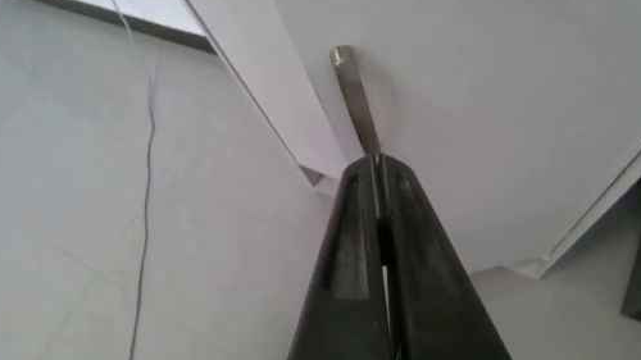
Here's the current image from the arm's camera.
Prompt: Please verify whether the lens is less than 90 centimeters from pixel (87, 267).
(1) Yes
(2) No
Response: (2)

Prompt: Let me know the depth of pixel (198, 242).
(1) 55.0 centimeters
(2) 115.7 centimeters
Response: (2)

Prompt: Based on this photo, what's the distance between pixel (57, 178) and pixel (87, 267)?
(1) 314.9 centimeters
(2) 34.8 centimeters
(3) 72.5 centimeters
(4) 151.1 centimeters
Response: (2)

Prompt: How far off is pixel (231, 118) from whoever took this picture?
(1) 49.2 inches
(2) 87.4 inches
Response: (1)

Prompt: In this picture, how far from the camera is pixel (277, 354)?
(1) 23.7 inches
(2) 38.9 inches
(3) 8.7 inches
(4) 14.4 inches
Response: (2)

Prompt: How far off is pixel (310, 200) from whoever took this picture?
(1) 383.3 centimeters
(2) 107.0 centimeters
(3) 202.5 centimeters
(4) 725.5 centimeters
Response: (2)

